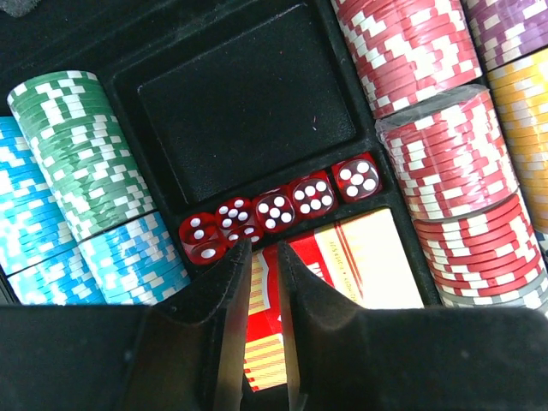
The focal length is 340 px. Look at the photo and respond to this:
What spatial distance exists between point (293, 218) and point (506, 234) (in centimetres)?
8.0

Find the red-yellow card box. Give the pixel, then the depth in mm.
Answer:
(368, 257), 145 mm

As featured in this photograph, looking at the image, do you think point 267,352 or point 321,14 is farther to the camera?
point 267,352

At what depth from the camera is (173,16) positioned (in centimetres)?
13.2

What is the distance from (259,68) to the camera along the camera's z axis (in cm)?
15.8

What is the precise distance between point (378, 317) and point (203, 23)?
0.471ft

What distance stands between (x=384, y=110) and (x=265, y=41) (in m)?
0.068

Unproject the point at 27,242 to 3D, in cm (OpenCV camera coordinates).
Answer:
(-10.8, 1.6, 15.0)

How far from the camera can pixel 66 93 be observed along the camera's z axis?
13.6cm

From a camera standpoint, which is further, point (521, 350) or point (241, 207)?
point (241, 207)

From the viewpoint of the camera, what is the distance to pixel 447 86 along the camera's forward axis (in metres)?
0.111

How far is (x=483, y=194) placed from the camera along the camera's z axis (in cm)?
11.6

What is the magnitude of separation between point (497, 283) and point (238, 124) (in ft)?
0.417

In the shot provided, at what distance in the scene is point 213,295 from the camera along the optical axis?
8.5cm

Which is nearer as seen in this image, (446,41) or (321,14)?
(446,41)

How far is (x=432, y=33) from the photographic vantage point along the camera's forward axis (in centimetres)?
10.9

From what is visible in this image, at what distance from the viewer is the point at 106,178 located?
5.57 inches

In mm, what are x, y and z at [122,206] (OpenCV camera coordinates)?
(-63, -1, 143)
